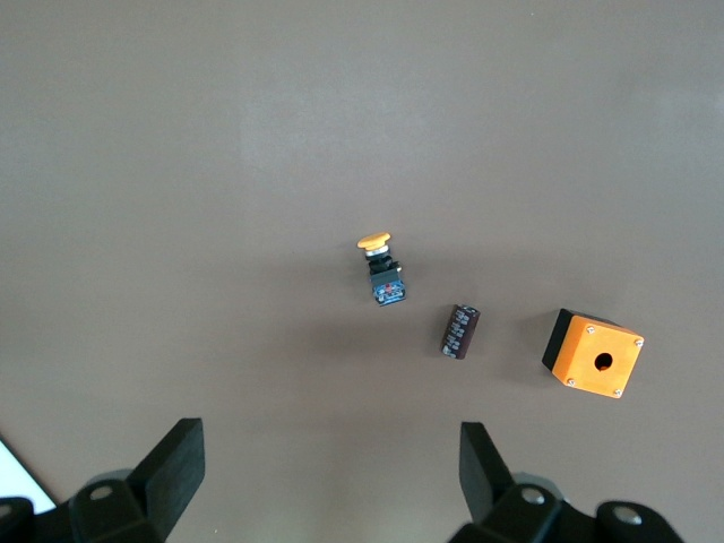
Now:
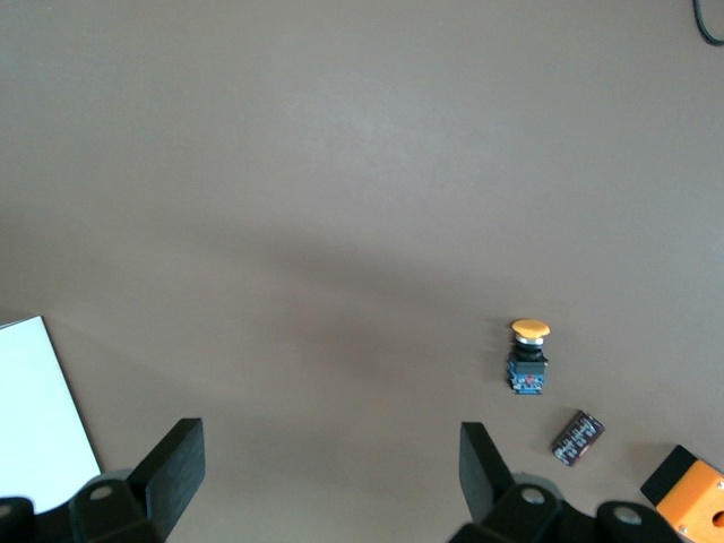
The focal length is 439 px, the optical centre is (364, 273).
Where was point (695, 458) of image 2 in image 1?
[572, 315]
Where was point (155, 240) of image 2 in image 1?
[18, 268]
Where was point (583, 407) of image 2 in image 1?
[457, 301]
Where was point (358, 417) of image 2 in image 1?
[256, 373]
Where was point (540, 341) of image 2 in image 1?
[384, 248]
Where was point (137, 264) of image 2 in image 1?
[10, 294]
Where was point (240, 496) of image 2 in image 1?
hidden
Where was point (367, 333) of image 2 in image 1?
[233, 293]
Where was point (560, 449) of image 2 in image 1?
[446, 346]
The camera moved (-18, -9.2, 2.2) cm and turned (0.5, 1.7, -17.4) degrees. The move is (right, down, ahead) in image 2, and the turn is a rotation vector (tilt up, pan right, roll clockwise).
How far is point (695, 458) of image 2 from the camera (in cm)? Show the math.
In image 1: (572, 315)
Lens distortion: small
Corrected for the turn = (572, 315) rotated by (-0.5, -1.7, 17.4) degrees = (534, 376)
Parallax in x = 534 - 695 = -161 px
Pixels from centre = 534 - 364 = 170 px
Depth = (focal length · move right - pixels from centre · move ahead) / parallax = (439 · (-18) - 170 · 2.2) / (-161) = (-7902 - 374) / (-161) = -8276 / (-161) = 51.4 cm
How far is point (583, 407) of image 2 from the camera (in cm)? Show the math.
In image 1: (457, 301)
Lens distortion: small
Corrected for the turn = (457, 301) rotated by (-0.5, -1.7, 17.4) degrees = (431, 329)
Parallax in x = 431 - 583 = -152 px
Pixels from centre = 431 - 364 = 67 px
Depth = (focal length · move right - pixels from centre · move ahead) / parallax = (439 · (-18) - 67 · 2.2) / (-152) = (-7902 - 147.4) / (-152) = -8049.4 / (-152) = 53.0 cm
